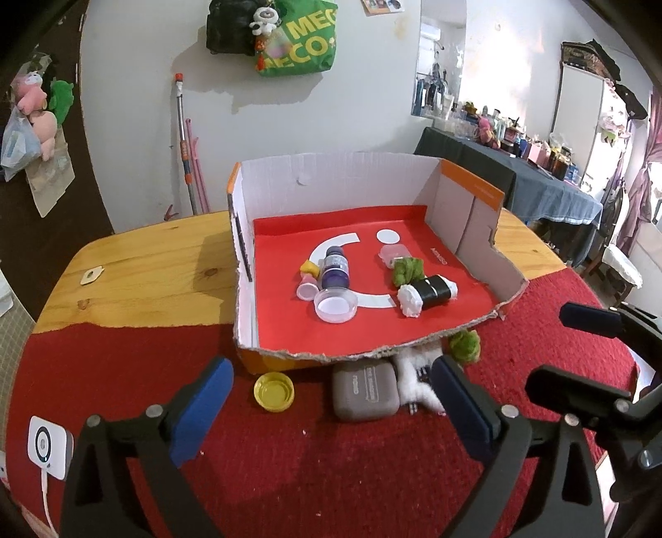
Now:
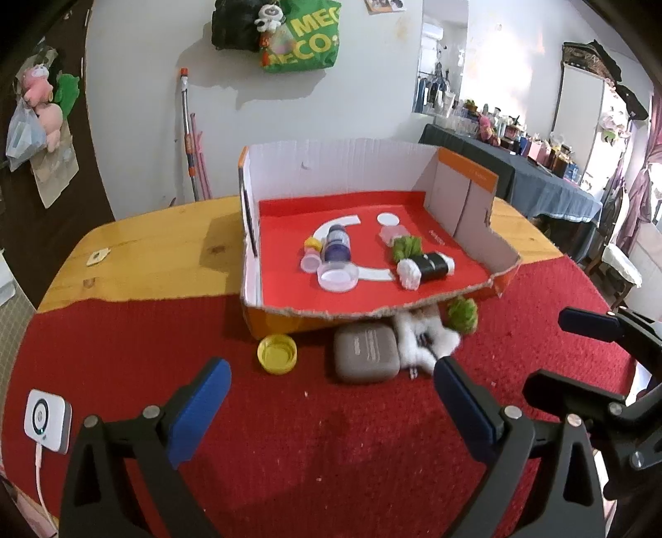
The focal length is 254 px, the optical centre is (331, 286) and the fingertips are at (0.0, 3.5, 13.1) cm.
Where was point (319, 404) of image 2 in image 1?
[317, 442]
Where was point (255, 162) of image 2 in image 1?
[248, 179]
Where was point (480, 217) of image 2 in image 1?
[485, 235]
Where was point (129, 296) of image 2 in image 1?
[123, 322]
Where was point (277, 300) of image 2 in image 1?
[273, 335]
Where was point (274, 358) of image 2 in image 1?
[270, 396]
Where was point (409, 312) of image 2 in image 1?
[409, 348]
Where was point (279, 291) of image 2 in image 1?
[274, 323]
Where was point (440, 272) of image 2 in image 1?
[442, 298]
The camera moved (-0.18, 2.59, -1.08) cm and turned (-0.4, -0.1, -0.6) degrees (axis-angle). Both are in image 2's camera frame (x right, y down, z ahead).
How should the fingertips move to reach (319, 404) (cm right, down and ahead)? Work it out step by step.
Match in image 1: (317, 442)
Lens distortion: too large to triangulate
Depth by eye ≈ 16.8 cm
Right of the camera ≈ -0.9 cm
Down from the camera ≈ 8.4 cm
Offset = (right, down, depth) - fingertips = (-0.9, 8.4, 16.8) - (0.0, 3.5, 13.1) = (-0.9, 4.9, 3.7) cm
Between the fingers? no
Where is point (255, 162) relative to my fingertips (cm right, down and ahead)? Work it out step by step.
Match in image 1: (248, 179)
Lens distortion: too large to triangulate
Depth by eye ≈ 28.4 cm
Right of the camera ≈ -9.7 cm
Down from the camera ≈ -15.7 cm
Offset = (right, down, depth) - fingertips = (-9.7, -15.7, 28.4) - (0.0, 3.5, 13.1) = (-9.7, -19.2, 15.3) cm
Between the fingers? no
